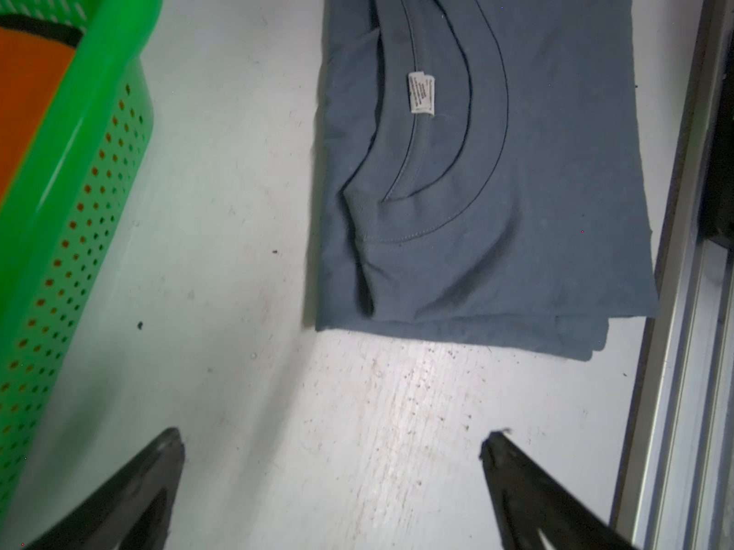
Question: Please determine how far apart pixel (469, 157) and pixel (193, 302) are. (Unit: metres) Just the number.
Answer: 0.187

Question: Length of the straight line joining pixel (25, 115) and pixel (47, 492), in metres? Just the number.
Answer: 0.170

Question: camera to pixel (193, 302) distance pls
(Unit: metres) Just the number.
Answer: 0.164

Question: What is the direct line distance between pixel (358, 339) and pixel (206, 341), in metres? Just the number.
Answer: 0.086

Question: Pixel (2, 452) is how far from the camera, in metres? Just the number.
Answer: 0.113

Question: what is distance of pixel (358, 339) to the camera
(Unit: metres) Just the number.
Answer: 0.185

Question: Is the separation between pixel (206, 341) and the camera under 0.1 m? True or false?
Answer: False

